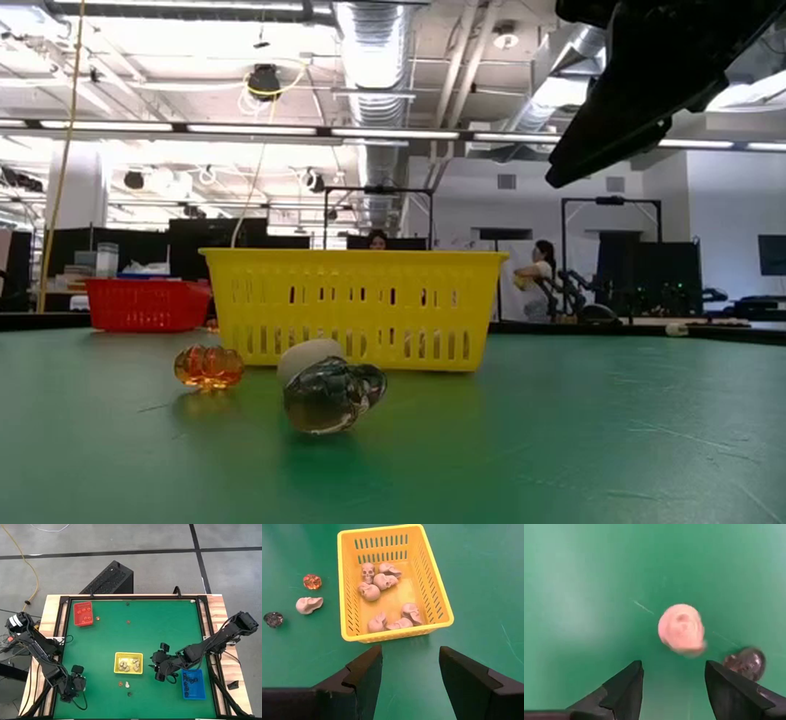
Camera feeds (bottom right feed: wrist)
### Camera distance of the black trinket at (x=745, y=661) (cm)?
11.8cm.

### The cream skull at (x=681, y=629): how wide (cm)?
2.7cm.

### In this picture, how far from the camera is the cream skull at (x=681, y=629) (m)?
0.117m.

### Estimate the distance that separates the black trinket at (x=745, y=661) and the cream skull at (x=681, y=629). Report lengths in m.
0.042m.

